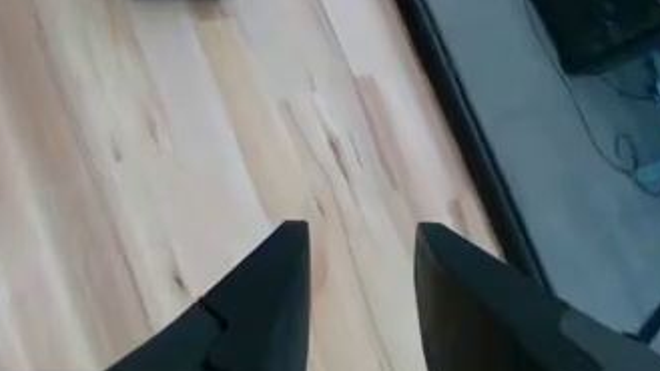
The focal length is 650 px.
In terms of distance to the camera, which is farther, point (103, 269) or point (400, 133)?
point (400, 133)

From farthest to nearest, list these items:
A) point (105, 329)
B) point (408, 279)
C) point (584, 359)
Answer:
point (408, 279)
point (105, 329)
point (584, 359)

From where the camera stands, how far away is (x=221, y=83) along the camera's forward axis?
1.339ft

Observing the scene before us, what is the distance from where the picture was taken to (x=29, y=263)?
0.297 metres

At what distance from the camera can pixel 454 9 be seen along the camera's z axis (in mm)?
2465

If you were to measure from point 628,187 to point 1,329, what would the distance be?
3.109 m

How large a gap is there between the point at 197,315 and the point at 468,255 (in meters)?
0.039

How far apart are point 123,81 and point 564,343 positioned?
333 millimetres

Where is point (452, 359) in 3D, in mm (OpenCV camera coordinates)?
(16, 23, 88)

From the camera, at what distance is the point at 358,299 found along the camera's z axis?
1.424ft

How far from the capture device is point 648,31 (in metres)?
2.722

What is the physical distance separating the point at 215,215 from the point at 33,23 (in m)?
0.145

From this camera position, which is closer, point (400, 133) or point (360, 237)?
point (360, 237)

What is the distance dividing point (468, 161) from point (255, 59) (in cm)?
22.3

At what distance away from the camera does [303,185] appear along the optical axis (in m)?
0.432

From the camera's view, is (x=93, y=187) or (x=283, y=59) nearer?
(x=93, y=187)

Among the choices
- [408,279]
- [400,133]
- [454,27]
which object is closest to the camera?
[408,279]

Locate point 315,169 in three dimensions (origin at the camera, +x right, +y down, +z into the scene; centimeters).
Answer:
(-1.0, -1.2, 44.3)

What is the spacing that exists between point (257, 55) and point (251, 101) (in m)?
0.038

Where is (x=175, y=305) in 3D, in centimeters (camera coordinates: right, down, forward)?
(-8.1, 6.3, 34.3)

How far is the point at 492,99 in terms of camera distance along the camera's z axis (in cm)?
243.6

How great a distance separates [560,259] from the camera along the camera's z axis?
239.8cm

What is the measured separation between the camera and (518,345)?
0.068 metres
